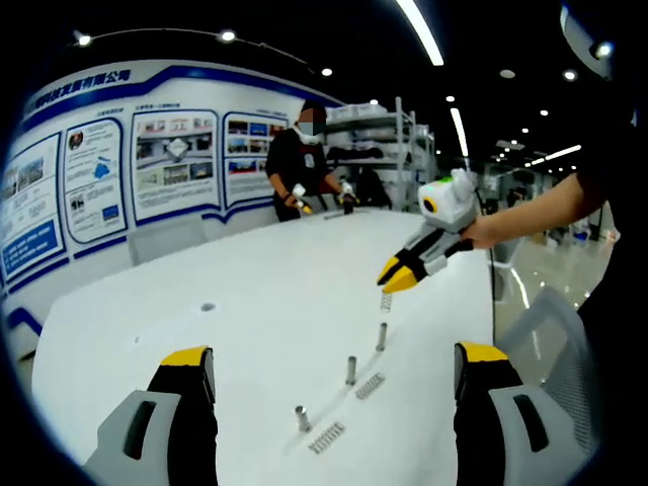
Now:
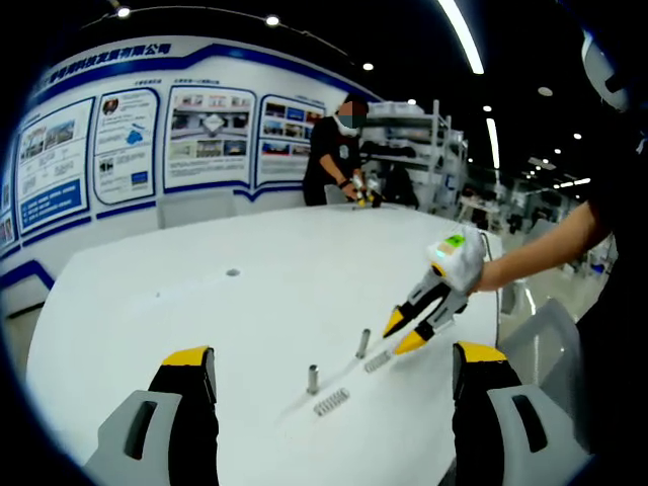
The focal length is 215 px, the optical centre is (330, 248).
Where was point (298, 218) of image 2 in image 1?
[271, 235]
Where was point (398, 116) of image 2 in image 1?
[361, 118]
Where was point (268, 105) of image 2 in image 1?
[231, 123]
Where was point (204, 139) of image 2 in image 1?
[169, 165]
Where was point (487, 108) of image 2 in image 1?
[450, 98]
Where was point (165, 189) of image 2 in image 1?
[137, 222]
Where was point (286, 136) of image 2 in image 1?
[250, 152]
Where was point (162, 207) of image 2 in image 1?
[134, 240]
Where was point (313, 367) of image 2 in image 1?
[299, 408]
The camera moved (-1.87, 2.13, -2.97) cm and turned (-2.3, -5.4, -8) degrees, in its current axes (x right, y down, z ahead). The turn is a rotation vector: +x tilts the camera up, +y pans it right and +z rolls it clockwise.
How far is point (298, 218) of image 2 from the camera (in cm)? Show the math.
Match in image 1: (271, 235)
Lens distortion: small
Without the rotation = (271, 235) rotated by (2.3, 5.4, 8) degrees = (295, 220)
Disparity in x = 295 - 298 = -3 px, too small to triangulate
Depth by eye ≈ 110.6 cm
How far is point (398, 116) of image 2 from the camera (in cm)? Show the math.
Match in image 1: (361, 118)
Lens distortion: too large to triangulate
Depth by eye ≈ 209.4 cm
